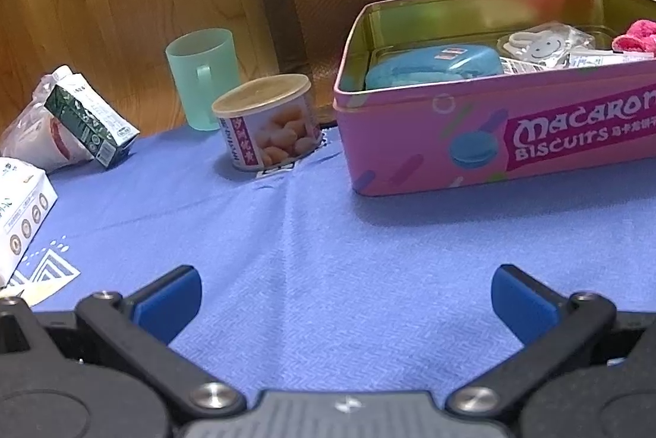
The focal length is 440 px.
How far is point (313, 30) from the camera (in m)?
0.528
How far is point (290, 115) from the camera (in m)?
0.347
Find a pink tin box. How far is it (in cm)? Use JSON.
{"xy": [489, 128], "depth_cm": 24.6}
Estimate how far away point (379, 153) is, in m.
0.266
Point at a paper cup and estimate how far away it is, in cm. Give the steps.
Pixel: (268, 123)
Opposite edges: (222, 133), (313, 111)
Size in pixels = √((313 - 222)² + (133 - 111)²) = 94 px
Real size ≈ 7.7 cm
Distance from the camera = focal length × real size / size in pixels = 440 × 7.7 / 94 = 36.0 cm
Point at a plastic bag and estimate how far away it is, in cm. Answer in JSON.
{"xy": [37, 139], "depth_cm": 48.0}
